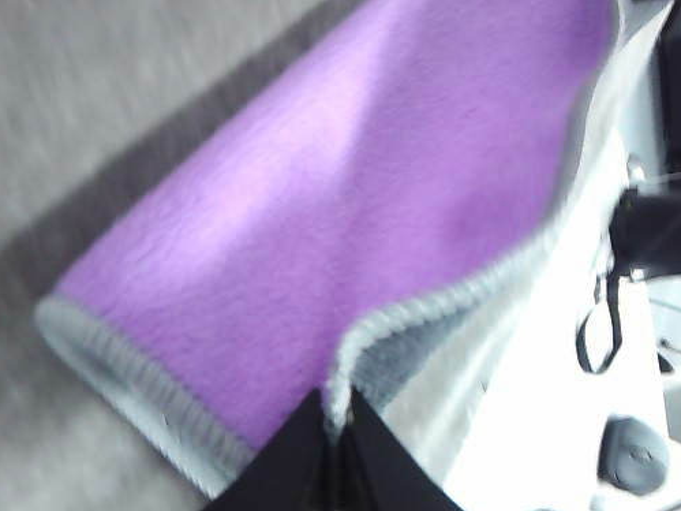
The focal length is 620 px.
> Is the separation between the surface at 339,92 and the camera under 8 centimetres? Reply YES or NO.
NO.
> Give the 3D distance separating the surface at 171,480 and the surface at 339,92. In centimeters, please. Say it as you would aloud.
Twelve centimetres.
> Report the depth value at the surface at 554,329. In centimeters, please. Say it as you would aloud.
Thirty-nine centimetres.
